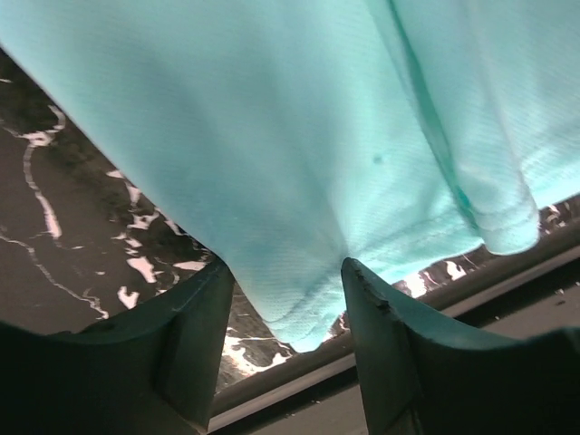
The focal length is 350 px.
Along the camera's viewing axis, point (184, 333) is 8.5 cm out.
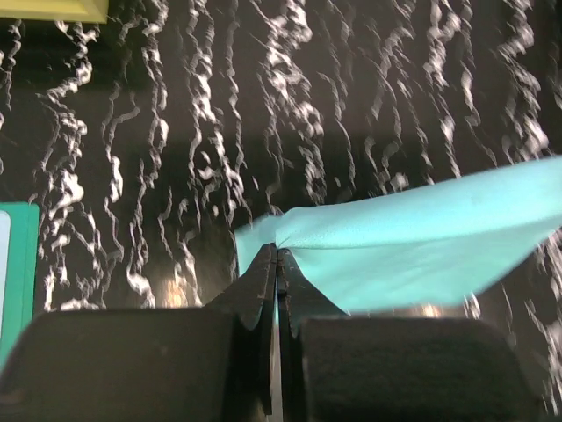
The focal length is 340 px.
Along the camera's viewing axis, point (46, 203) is 40.1 cm out.
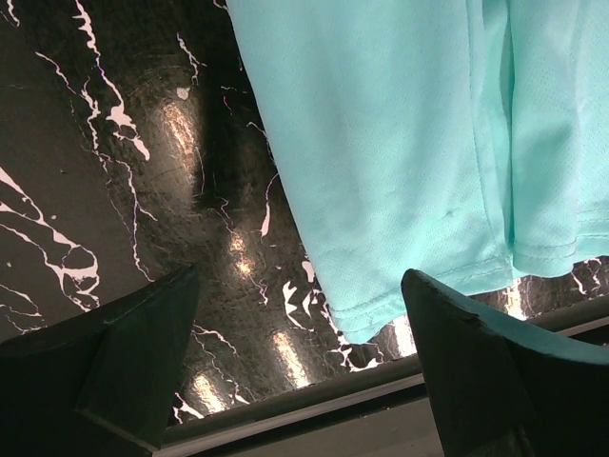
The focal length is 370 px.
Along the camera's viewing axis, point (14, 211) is 18.1 cm out.
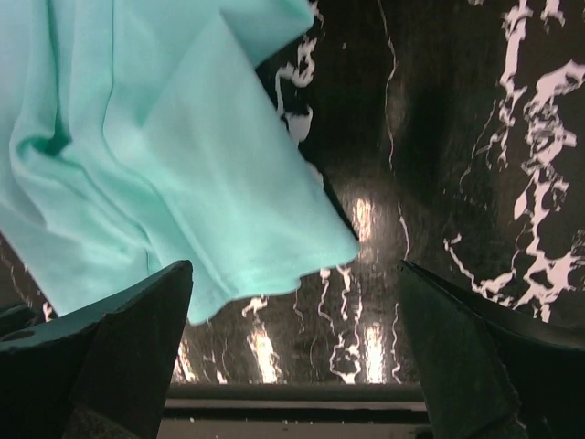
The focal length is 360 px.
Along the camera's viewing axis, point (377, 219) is 22.4 cm out.
